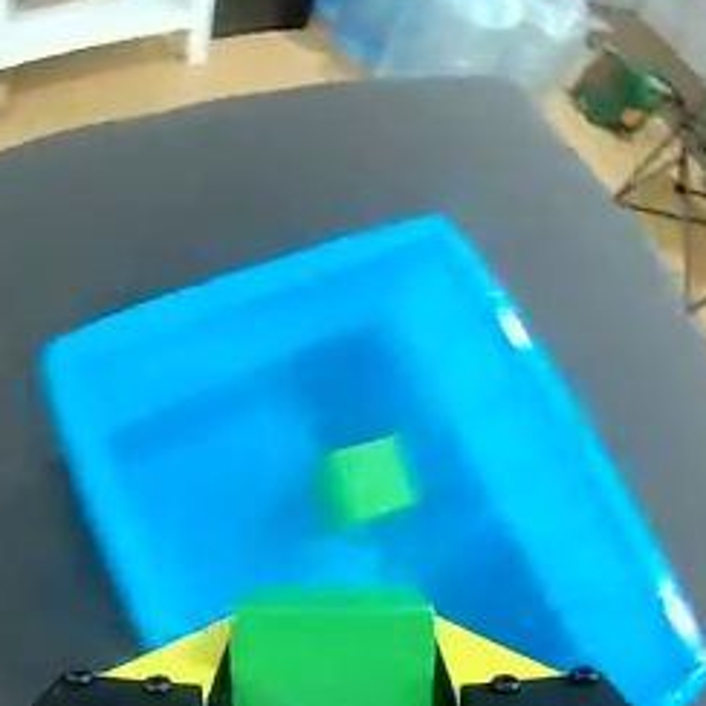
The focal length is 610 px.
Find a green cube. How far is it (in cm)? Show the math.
Pixel: (366, 475)
Opposite edges: (326, 493), (407, 470)
Apparent span = √((407 − 326)² + (493 − 470)²) = 84 px
Physical span ≈ 3.3 cm
Depth = focal length × physical span / apparent span = 610 × 3.3 / 84 = 24.0 cm
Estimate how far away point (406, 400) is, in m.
0.286
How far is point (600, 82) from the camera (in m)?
1.580
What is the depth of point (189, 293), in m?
0.203
